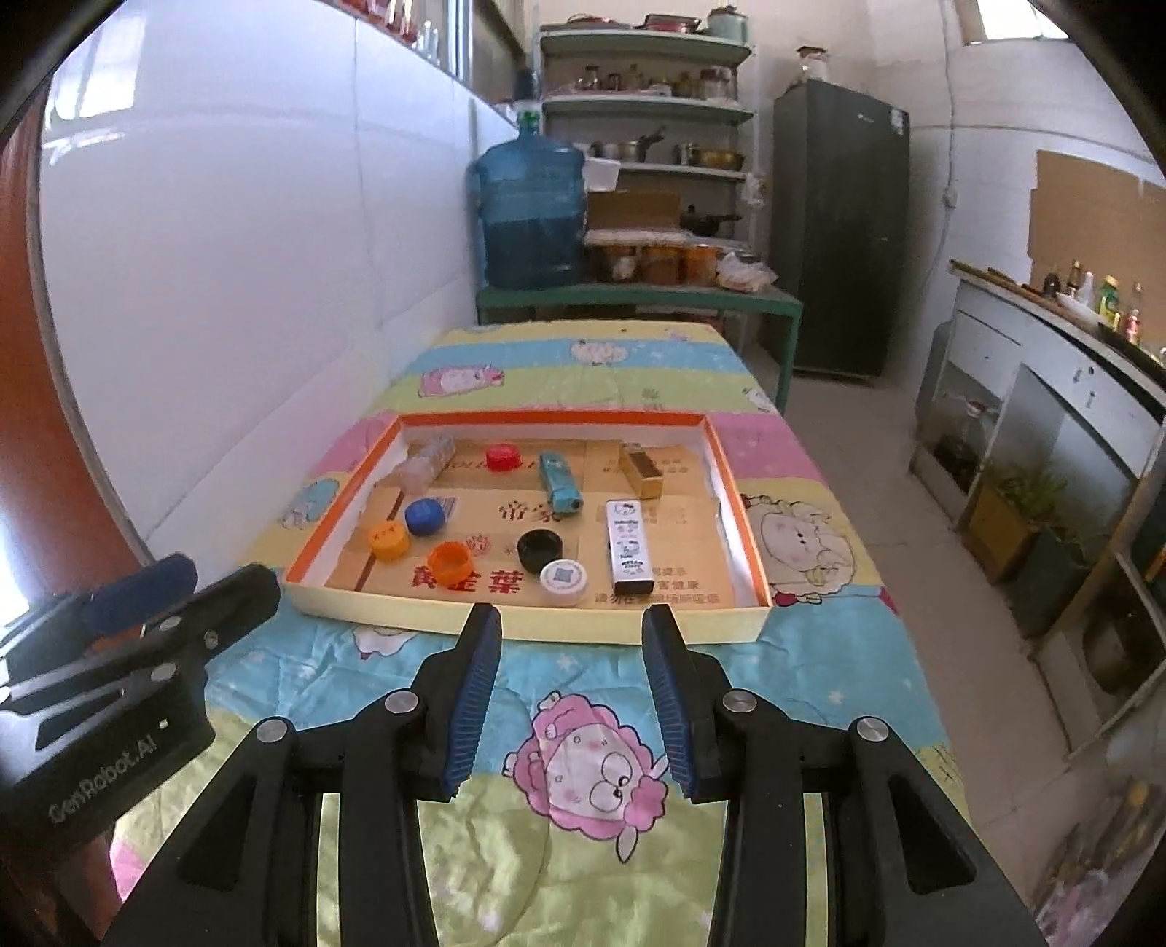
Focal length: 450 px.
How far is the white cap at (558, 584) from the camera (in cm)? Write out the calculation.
Real size: about 2.8 cm
Opposite edges: (544, 592), (585, 571)
Size in pixels = sqrt((585 - 544)^2 + (592 - 571)^2) = 46 px
Distance from the camera = focal length * real size / size in pixels = 450 * 2.8 / 46 = 27.4 cm
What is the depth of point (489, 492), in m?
0.359
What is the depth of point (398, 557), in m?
0.307
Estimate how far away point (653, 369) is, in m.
0.583
